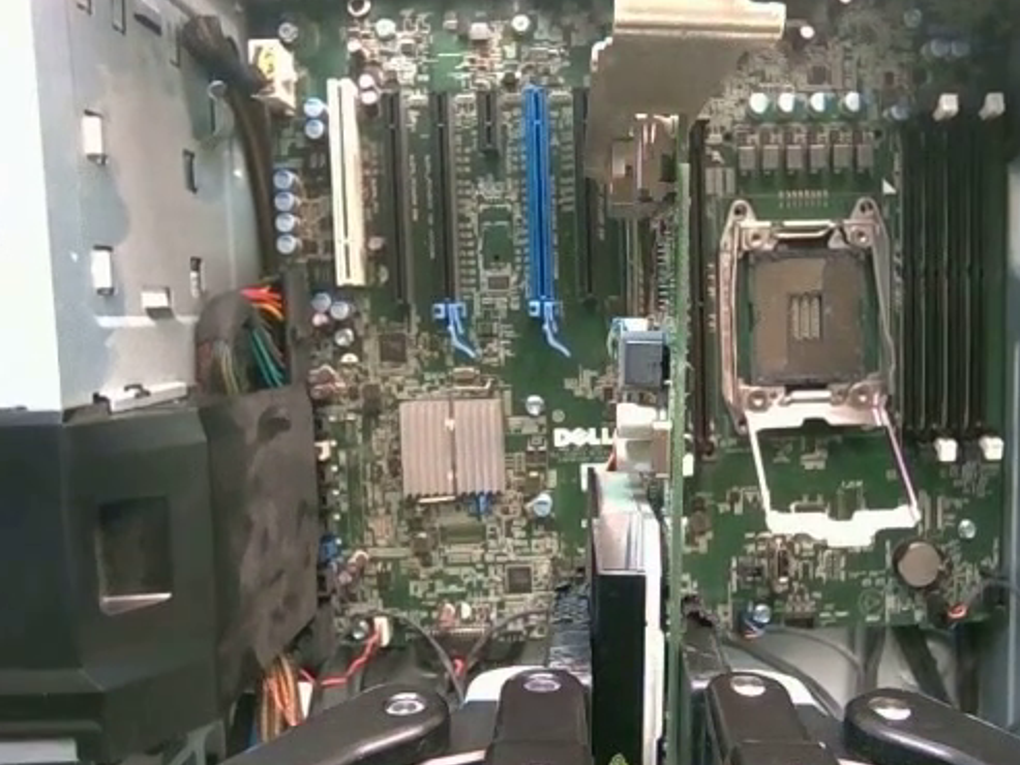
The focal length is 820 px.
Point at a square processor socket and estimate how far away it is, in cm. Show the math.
Location: (805, 290)
Edges: (808, 249), (808, 385)
Size in the image = 385 - 249 = 136 px
Physical size ≈ 6.0 cm
Distance = focal length × physical size / size in the image = 820 × 6.0 / 136 = 36.2 cm
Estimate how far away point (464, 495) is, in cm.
36.2
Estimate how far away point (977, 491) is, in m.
0.369
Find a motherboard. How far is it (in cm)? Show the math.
Location: (485, 300)
Edges: (315, 329), (1003, 265)
Size in the image = √((1003 - 315)² + (329 - 265)²) = 691 px
Physical size ≈ 30.4 cm
Distance = focal length × physical size / size in the image = 820 × 30.4 / 691 = 36.1 cm
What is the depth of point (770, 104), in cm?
35.2
